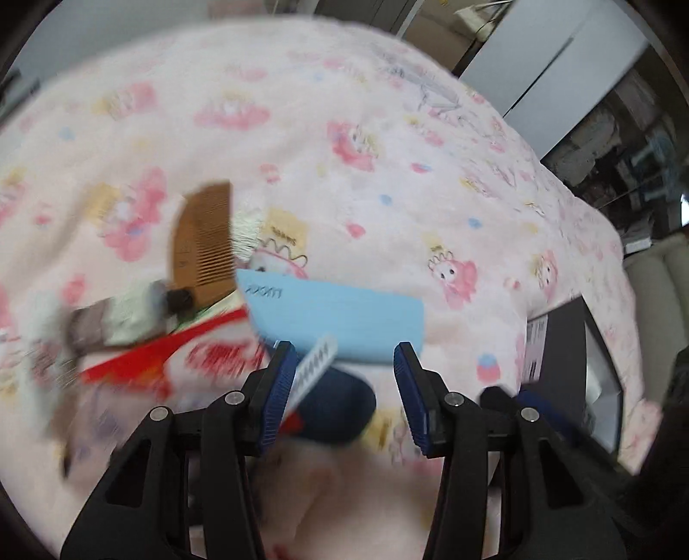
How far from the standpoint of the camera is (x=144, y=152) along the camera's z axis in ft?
0.572

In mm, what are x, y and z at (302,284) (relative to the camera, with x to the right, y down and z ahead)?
(-30, 0, 182)

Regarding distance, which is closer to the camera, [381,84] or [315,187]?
[315,187]

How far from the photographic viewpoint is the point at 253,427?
6.6 centimetres

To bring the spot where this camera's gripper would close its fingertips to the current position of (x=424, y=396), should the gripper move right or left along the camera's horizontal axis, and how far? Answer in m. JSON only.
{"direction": "right", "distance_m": 0.026}

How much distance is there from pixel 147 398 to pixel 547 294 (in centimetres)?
47.2

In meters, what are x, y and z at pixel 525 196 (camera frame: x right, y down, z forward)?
(0.407, -0.198, 0.476)

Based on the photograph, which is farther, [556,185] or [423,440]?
[556,185]

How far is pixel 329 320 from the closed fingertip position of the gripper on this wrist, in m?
0.048

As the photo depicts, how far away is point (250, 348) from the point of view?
135 millimetres

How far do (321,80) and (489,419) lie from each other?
16.90 inches

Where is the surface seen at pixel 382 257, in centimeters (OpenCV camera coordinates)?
(3.4, -2.4, 23.8)

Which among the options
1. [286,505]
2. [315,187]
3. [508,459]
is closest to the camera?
[508,459]

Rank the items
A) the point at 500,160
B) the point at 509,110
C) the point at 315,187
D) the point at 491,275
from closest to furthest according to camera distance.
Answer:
the point at 315,187, the point at 491,275, the point at 500,160, the point at 509,110

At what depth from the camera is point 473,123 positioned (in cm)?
59.2

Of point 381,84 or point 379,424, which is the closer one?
point 379,424

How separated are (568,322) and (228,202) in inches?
14.72

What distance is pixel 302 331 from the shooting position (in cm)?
16.6

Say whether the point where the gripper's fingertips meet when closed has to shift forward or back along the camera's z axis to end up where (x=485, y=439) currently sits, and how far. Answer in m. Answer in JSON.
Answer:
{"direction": "back", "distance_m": 0.075}

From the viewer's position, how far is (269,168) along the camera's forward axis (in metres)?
0.223

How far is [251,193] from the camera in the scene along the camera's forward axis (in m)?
0.205

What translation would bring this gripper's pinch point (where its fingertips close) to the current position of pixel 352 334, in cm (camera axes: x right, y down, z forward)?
(0.6, 0.0, 4.9)

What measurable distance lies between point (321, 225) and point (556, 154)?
6.386 ft

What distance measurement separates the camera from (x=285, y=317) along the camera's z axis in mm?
166

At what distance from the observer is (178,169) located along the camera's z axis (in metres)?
0.183

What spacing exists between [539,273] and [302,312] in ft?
1.156

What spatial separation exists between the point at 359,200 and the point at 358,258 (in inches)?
2.72
